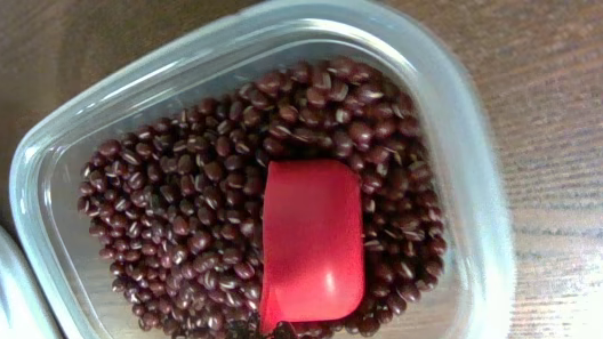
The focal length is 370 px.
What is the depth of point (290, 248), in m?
0.108
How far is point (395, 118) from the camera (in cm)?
11.0
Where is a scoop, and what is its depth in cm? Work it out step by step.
Pixel: (313, 283)
Opposite edges: (312, 161), (312, 320)
Span in pixels = 320 − 161 = 159 px
Real span ≈ 4.9 cm
Distance = focal length × real span / span in pixels = 370 × 4.9 / 159 = 11.4 cm
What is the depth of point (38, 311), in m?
0.266
